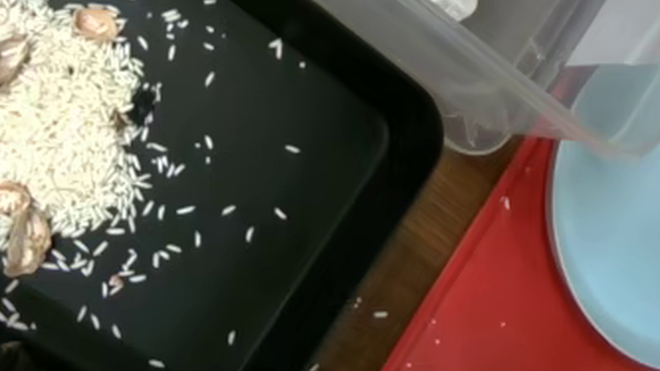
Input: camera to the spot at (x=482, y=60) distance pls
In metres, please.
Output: 0.20
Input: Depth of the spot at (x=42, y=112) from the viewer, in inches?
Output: 10
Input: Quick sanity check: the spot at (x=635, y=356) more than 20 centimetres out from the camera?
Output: Yes.
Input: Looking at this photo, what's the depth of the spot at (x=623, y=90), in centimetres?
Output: 24
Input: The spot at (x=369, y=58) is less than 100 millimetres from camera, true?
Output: No.
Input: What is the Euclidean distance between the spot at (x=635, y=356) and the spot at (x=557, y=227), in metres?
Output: 0.08
